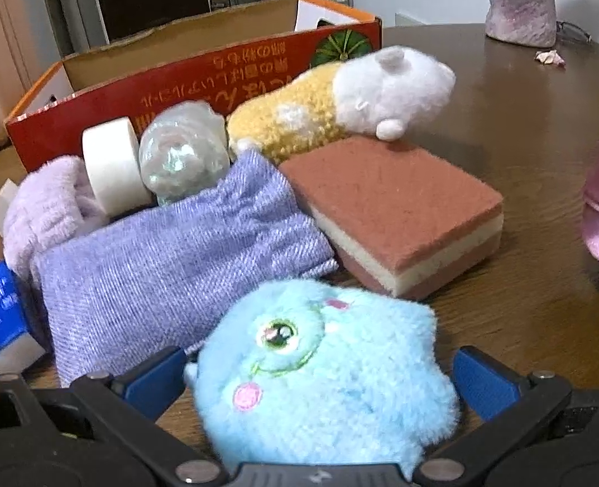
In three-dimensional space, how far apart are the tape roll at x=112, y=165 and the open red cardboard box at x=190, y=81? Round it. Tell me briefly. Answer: They're about 11 cm apart.
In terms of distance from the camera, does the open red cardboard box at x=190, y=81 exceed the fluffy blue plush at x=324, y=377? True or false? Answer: true
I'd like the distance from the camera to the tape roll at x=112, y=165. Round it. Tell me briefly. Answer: I'd say 23 cm.
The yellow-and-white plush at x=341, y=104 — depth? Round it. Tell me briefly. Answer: Roughly 23 cm from the viewpoint.
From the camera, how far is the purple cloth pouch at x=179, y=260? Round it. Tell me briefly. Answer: I'd say 17 cm.
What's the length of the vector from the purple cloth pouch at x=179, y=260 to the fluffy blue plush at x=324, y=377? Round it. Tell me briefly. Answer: About 8 cm.
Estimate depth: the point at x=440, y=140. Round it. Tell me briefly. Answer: 29 cm.
